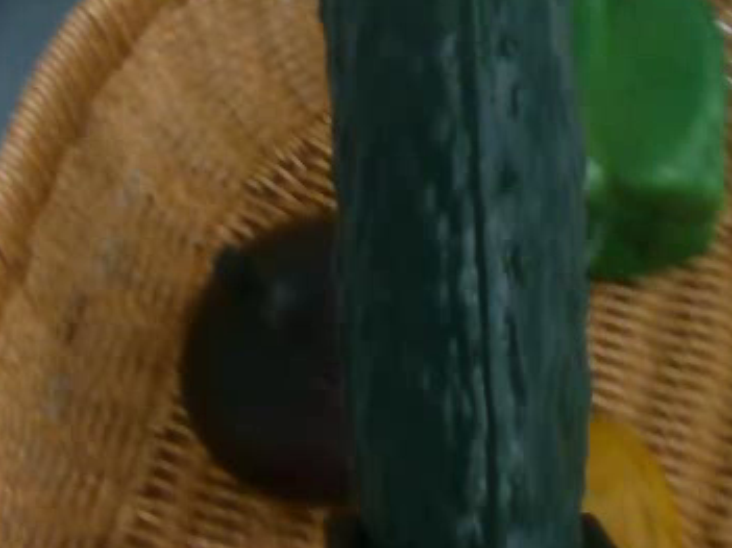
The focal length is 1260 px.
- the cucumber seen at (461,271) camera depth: 140 millimetres
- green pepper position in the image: (660,105)
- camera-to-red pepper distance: no red pepper in view
